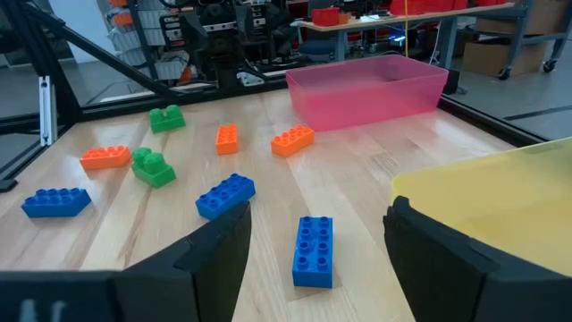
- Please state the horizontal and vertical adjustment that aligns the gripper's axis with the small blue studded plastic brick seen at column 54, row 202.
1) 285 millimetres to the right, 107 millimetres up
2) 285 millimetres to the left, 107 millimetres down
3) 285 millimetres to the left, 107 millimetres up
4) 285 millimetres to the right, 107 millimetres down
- 2
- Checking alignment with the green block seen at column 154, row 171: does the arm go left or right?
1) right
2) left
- 2
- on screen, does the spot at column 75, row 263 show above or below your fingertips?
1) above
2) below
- 2
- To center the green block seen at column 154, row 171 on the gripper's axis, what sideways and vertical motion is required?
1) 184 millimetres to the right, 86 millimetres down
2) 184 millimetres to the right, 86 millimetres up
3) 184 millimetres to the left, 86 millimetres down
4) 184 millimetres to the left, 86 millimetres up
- 3
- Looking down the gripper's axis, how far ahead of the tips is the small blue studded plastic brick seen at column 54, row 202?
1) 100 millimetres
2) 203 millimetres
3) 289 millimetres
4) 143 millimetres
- 2
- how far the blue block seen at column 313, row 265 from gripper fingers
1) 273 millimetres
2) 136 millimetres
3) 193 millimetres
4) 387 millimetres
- 2
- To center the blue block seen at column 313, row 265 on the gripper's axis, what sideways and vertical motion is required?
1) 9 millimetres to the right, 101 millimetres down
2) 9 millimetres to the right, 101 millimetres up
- 1
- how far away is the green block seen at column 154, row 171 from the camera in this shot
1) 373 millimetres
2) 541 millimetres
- 1
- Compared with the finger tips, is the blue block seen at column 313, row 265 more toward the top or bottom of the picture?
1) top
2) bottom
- 2
